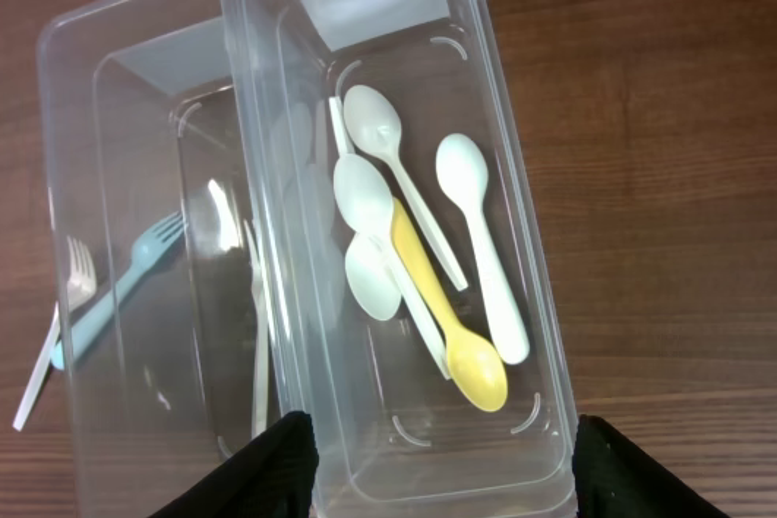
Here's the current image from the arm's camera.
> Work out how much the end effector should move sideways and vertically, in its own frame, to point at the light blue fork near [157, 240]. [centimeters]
left 22.6 cm, then down 6.7 cm
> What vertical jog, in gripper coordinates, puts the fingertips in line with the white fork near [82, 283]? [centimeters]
down 10.1 cm
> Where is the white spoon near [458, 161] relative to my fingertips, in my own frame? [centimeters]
right 0.8 cm, then up 0.2 cm, then forward 23.8 cm
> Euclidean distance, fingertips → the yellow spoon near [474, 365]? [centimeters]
20.6 cm
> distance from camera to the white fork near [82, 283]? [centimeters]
37.8 cm
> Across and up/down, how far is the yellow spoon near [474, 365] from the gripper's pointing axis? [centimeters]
right 1.8 cm, then down 11.1 cm
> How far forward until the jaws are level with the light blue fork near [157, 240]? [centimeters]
26.9 cm
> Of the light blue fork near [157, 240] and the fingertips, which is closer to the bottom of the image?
the fingertips
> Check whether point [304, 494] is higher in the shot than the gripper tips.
no
